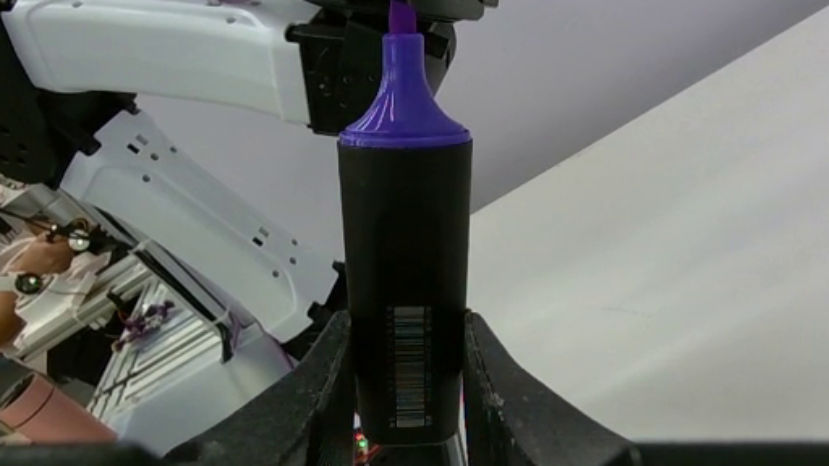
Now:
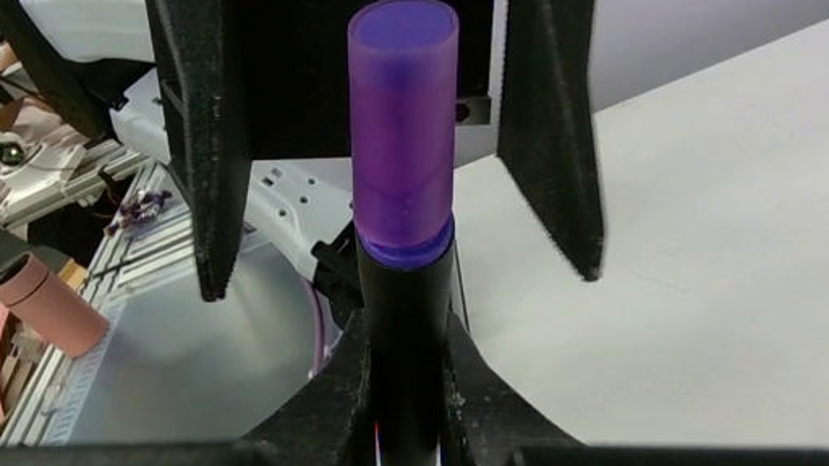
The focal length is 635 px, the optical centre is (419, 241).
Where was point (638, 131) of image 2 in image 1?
[594, 175]
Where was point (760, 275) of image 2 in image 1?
[717, 288]
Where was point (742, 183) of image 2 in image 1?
[692, 206]
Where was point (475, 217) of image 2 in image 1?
hidden
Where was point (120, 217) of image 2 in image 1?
[127, 333]
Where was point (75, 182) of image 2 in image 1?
[86, 306]
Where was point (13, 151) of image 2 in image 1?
[31, 280]
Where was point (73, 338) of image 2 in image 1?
hidden
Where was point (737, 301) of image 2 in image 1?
[698, 316]
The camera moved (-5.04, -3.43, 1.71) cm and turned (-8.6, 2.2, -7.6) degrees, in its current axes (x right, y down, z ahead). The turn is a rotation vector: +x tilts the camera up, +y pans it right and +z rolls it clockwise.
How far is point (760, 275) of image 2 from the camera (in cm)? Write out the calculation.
In image 1: (717, 288)
Lens distortion: small
Corrected for the turn = (717, 288) rotated by (8.6, -2.2, 7.6) degrees = (684, 229)
Parallax in x = 684 - 760 = -76 px
Pixels from centre = 684 - 419 = 265 px
Depth = (focal length * move right - pixels from centre * move ahead) / parallax = (635 * (-5.04) - 265 * 1.71) / (-76) = (-3200.4 - 453.15) / (-76) = -3653.55 / (-76) = 48.1 cm
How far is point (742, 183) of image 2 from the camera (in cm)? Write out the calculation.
In image 1: (692, 206)
Lens distortion: small
Corrected for the turn = (692, 206) rotated by (8.6, -2.2, 7.6) degrees = (676, 146)
Parallax in x = 676 - 742 = -66 px
Pixels from centre = 676 - 419 = 257 px
Depth = (focal length * move right - pixels from centre * move ahead) / parallax = (635 * (-5.04) - 257 * 1.71) / (-66) = (-3200.4 - 439.47) / (-66) = -3639.87 / (-66) = 55.1 cm
